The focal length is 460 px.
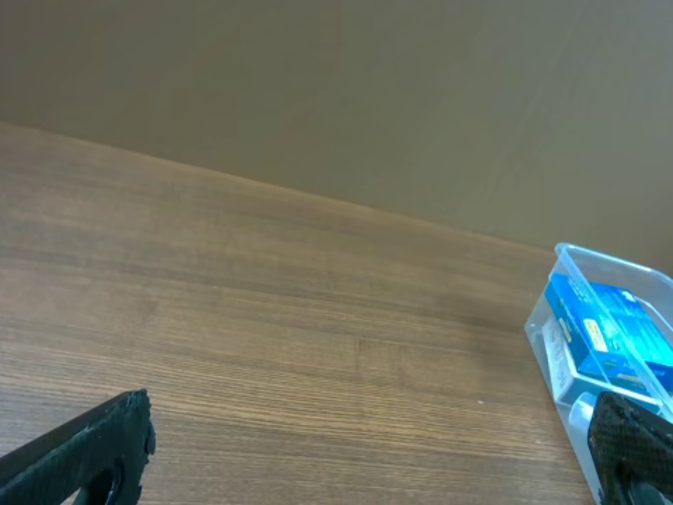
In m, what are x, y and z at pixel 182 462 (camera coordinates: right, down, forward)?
(-0.086, 0.118, 0.263)

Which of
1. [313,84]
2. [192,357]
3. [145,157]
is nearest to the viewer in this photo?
[192,357]

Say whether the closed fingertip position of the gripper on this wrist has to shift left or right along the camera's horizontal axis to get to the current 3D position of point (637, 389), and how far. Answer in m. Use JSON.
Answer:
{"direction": "right", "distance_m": 0.227}

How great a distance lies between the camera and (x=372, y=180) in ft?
1.989

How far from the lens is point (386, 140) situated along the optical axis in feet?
1.896

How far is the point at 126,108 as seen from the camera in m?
0.557

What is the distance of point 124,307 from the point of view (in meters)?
0.354

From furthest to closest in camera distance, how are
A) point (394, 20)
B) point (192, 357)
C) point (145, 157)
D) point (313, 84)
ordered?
1. point (145, 157)
2. point (313, 84)
3. point (394, 20)
4. point (192, 357)

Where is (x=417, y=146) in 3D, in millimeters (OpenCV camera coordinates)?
(105, -136, 581)

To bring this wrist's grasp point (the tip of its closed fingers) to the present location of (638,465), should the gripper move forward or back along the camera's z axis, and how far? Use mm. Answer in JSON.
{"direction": "back", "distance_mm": 20}

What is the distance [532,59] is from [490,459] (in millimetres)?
449

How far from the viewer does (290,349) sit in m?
0.360

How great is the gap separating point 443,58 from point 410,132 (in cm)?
9.5

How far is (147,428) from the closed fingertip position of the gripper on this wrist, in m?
0.047

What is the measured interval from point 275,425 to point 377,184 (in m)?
0.385

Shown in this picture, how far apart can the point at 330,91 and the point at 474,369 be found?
357 mm

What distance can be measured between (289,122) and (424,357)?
1.096 feet

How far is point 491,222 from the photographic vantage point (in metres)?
0.640

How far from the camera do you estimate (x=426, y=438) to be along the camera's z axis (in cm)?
31.6

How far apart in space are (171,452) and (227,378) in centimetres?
6.4

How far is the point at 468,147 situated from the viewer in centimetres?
58.2

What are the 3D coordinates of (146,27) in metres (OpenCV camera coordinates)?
(-0.205, -0.245, 0.511)

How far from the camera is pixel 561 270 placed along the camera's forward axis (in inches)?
16.60

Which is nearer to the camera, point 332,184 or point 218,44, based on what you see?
point 218,44

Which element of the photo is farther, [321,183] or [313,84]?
[321,183]

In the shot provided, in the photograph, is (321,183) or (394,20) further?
(321,183)

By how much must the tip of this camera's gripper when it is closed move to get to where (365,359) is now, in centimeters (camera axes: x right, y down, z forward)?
(1.7, 5.3, 27.5)
